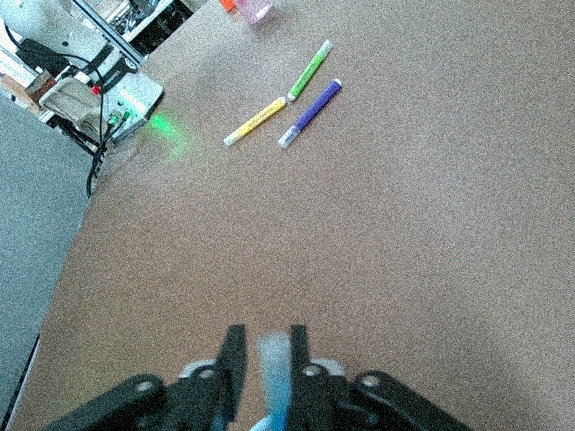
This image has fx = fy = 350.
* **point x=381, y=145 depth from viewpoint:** 413mm.
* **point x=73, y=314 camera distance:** 627mm.
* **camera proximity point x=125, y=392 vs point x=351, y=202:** Point x=125, y=392.
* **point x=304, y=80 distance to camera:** 588mm.
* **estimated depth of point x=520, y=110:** 330mm.
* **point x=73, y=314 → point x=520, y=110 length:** 737mm.
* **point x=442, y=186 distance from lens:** 335mm.
